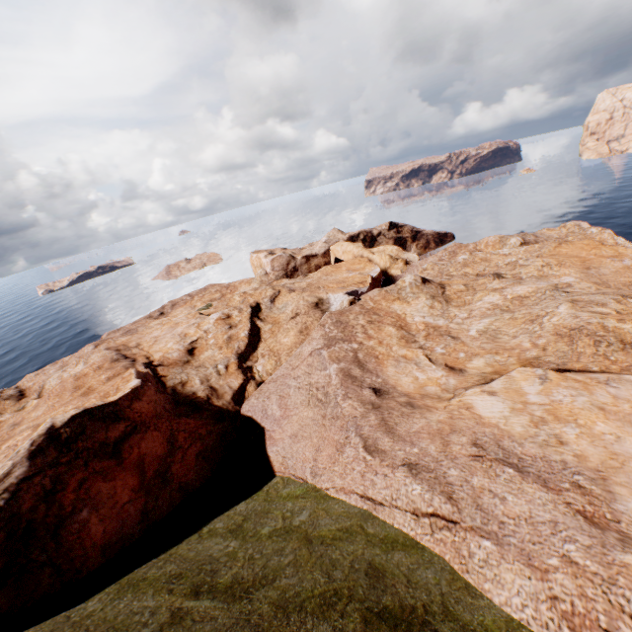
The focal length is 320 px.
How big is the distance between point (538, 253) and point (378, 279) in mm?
21827

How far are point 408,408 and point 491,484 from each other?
21.4 ft

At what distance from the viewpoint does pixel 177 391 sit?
98.6ft

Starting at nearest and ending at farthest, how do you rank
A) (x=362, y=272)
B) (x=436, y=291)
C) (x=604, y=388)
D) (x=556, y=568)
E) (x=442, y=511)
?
(x=556, y=568)
(x=442, y=511)
(x=604, y=388)
(x=436, y=291)
(x=362, y=272)

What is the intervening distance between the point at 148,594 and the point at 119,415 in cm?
1060

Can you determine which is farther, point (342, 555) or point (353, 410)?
point (353, 410)

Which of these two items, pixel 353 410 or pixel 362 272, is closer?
pixel 353 410

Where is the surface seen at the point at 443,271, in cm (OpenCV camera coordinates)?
(1825, -641, 4509)

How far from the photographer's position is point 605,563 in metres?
10.5

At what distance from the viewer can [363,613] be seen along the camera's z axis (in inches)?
412

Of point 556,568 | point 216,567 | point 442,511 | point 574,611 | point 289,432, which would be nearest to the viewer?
point 574,611

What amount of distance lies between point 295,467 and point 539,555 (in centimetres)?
1328

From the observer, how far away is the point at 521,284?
31.5 m

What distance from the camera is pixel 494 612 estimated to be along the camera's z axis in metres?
10.8

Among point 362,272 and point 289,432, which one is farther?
point 362,272

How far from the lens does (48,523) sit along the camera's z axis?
13156mm

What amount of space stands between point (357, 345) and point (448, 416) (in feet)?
35.8

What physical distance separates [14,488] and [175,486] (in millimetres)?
8266

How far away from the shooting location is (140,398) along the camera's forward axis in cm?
2114

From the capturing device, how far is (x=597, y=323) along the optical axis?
21.2 meters

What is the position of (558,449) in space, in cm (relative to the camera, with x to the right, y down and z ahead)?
(1157, 638, 1508)

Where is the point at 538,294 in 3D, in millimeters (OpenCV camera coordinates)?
(20546, -1959, 29156)

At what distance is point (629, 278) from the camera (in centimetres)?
2880
